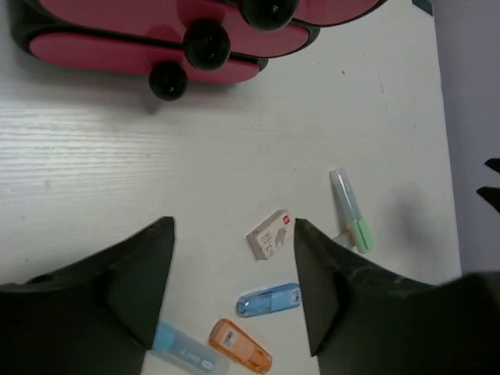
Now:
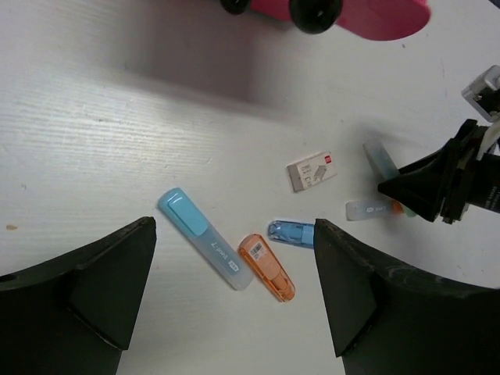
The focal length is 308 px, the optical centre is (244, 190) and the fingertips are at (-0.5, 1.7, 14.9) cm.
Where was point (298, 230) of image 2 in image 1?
[267, 300]
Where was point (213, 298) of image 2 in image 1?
out of view
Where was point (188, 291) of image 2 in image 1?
out of view
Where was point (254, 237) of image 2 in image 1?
[224, 324]
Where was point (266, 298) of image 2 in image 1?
out of view
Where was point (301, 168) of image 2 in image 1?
[261, 238]
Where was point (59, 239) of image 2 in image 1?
out of view
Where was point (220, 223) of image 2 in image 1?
[186, 325]
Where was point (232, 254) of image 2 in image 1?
[204, 352]
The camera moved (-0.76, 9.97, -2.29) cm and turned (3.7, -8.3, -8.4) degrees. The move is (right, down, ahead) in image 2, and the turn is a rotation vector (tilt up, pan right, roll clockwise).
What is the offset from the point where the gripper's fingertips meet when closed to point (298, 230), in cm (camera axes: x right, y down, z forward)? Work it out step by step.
Same point in image 1: (267, 300)
Lens distortion: small
Without the rotation = (267, 300) rotated by (-3.7, 8.3, 8.4) degrees = (295, 331)
Shift in y = 331 − 230 = 101 px
Pixels from centre = 331 − 190 = 141 px
Depth = (focal length × move down − pixels from centre × move ahead) / shift = (308 × 9.97 − 141 × (-2.29)) / 101 = (3070.76 − (-322.89)) / 101 = 3393.65 / 101 = 33.6 cm
Right of the camera = (x − centre x) × depth / focal length = (298 − 244) × 33.6 / 308 = 5.9 cm
Down from the camera = (y − centre y) × depth / focal length = (230 − 190) × 33.6 / 308 = 4.4 cm
From the fingertips = (right, down, depth) − fingertips = (5.9, 4.4, 33.6) − (-0.5, 1.7, 14.9) = (6.4, 2.7, 18.7) cm
Would closing now pinch that exact spot? no
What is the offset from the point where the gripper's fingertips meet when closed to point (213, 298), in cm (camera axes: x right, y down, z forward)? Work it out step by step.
Same point in image 1: out of view, so can't triangulate
Depth ≈ 29.3 cm
Right of the camera = (x − centre x) × depth / focal length = (213 − 244) × 29.3 / 308 = -2.9 cm
Down from the camera = (y − centre y) × depth / focal length = (298 − 190) × 29.3 / 308 = 10.3 cm
From the fingertips = (right, down, depth) − fingertips = (-2.9, 10.3, 29.3) − (-0.5, 1.7, 14.9) = (-2.4, 8.6, 14.4) cm
Would closing now pinch that exact spot? no
